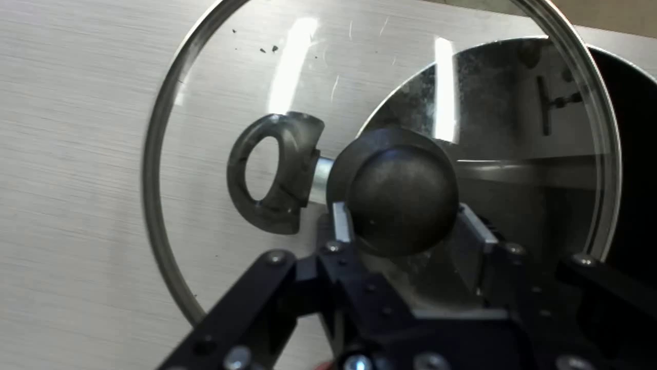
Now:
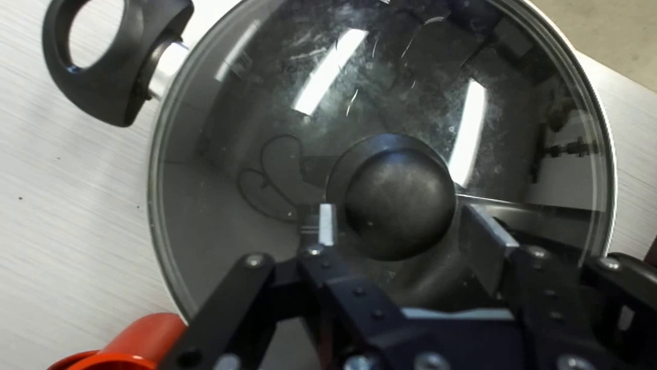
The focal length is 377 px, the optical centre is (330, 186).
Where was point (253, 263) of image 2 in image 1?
on the gripper
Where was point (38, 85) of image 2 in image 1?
[186, 202]
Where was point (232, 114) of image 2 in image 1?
hidden
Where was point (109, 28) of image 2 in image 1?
[227, 141]
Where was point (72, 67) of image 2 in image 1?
[251, 200]
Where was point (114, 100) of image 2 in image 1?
[290, 217]
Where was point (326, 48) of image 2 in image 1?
hidden
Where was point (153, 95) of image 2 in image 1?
[313, 203]
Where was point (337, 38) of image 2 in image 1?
hidden
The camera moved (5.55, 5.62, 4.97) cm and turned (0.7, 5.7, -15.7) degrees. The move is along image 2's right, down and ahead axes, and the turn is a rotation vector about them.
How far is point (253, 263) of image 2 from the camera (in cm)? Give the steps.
Same point in image 1: it moves with the camera, so can't triangulate
Depth ≈ 11.3 cm
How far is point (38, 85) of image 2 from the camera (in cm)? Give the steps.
Same point in image 1: (186, 202)
Lens distortion: small
Without the rotation = (186, 202) rotated by (-0.7, -5.7, 15.7) degrees = (142, 161)
Shift in x = 142 - 38 = 104 px
Pixels from centre = 142 - 330 = -188 px
Depth = (focal length * move right - pixels from centre * move ahead) / shift = (377 * 5.55 - (-188) * 4.97) / 104 = (2092.35 - (-934.36)) / 104 = 3026.71 / 104 = 29.1 cm
